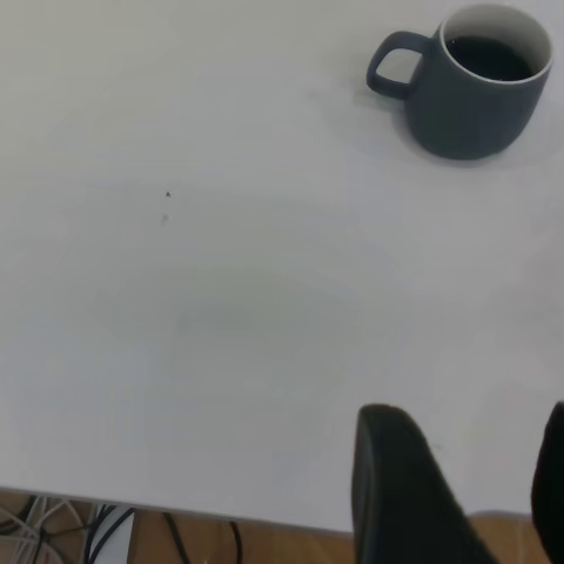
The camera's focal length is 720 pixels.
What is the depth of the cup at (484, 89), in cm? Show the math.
True size ≈ 9.9 cm
Edges: (435, 33), (521, 130)
Apparent size = √((521 − 435)² + (130 − 33)²) = 130 px
Distance = focal length × true size / apparent size = 720 × 9.9 / 130 = 54.8 cm
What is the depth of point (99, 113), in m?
0.583
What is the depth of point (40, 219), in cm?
53.9
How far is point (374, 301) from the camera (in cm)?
50.7
